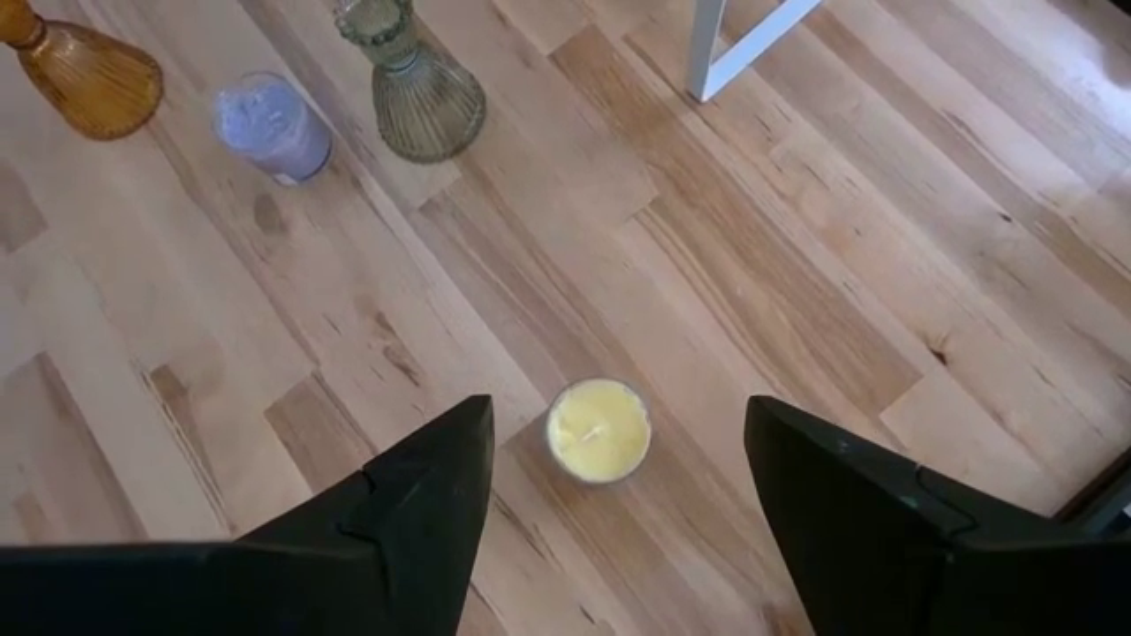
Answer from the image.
From the viewpoint of this photo, the yellow candle is 27.7cm away.
The yellow candle measures 5.0cm across.
